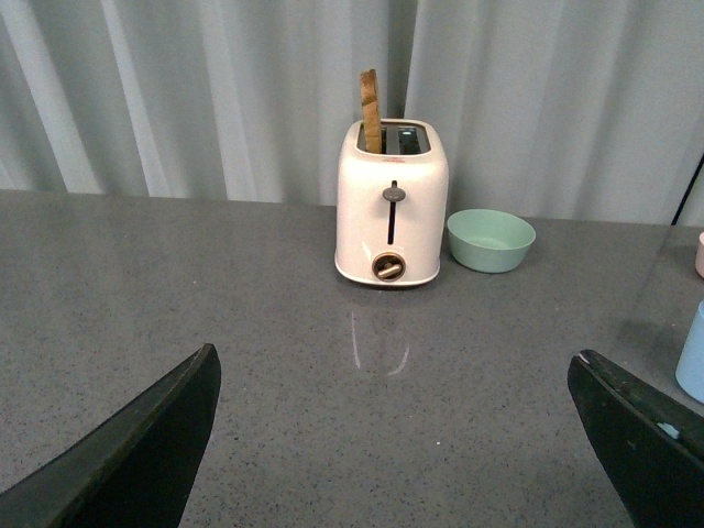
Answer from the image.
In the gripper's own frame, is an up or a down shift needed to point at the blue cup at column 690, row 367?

down

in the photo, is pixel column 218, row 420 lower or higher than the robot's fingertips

lower

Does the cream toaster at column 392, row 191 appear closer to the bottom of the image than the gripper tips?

no

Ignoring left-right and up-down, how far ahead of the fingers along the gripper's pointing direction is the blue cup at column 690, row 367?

around 23.3 centimetres

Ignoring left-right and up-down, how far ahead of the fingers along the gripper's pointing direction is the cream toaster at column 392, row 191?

around 36.3 centimetres

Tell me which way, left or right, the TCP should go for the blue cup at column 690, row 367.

right

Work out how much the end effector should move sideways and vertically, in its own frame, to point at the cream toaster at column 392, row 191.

right: 3.4 centimetres; down: 9.0 centimetres

